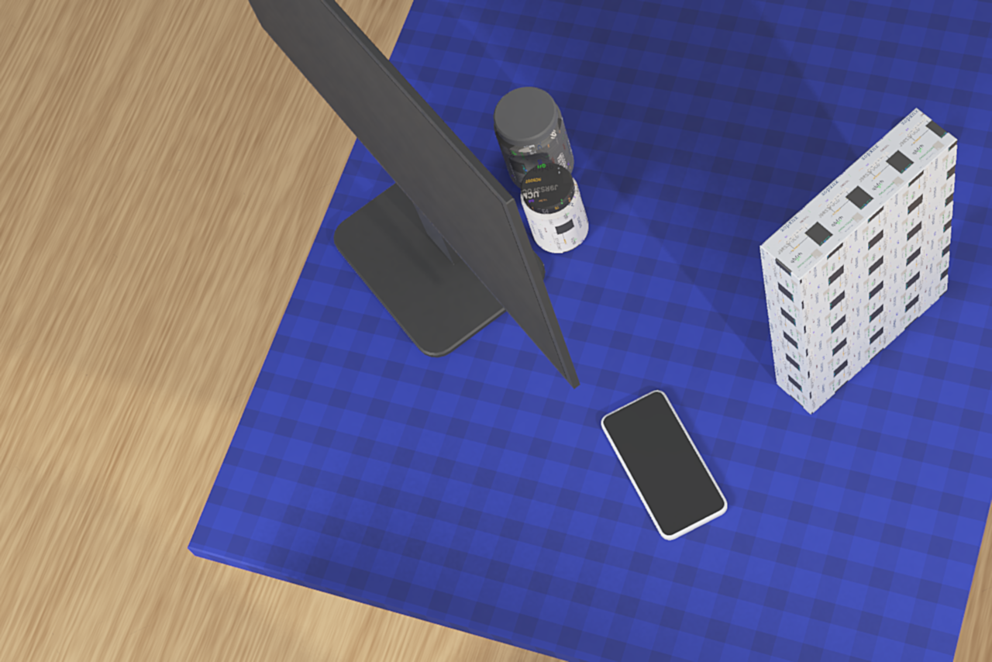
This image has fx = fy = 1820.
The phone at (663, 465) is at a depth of 1.90 m.
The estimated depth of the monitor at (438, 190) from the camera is 1.73 m.
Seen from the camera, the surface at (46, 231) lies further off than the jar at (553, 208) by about 1.13 m.
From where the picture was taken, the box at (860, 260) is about 1.70 m away.
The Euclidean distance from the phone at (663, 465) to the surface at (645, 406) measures 0.07 m.
